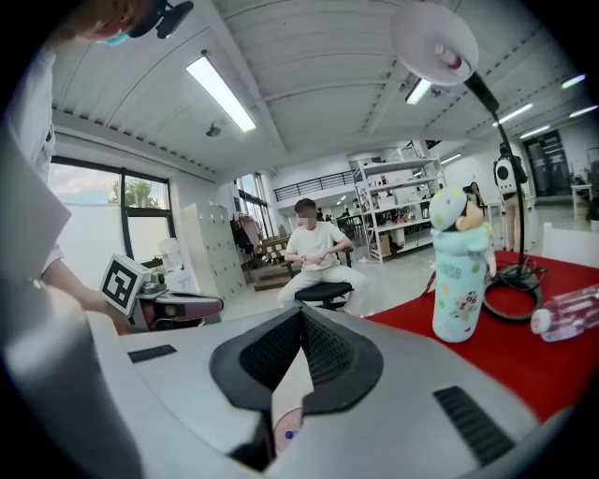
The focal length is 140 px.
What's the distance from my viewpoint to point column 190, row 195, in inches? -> About 90.9 in
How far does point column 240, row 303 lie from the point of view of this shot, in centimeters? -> About 219.8 cm
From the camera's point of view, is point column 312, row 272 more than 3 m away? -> No
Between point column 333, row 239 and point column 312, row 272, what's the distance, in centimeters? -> About 37.9 cm
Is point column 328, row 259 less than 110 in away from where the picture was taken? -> Yes
